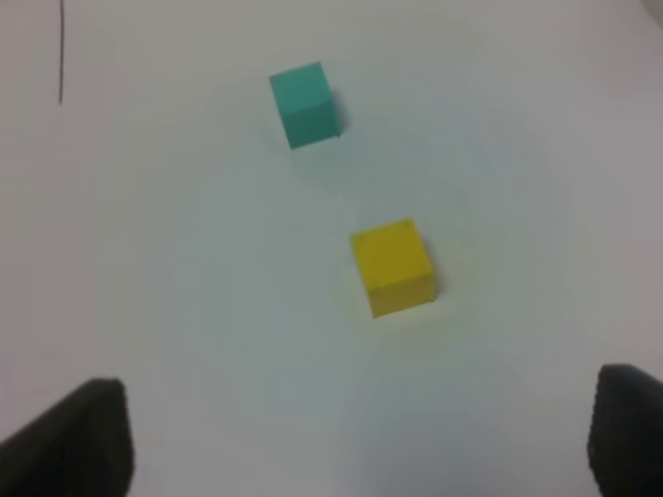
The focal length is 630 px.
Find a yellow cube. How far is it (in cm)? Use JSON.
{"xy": [393, 265], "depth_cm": 36.0}
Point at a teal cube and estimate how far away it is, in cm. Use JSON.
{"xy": [303, 104], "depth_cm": 44.3}
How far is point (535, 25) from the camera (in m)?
0.522
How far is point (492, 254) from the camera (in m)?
0.401
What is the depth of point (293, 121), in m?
0.450
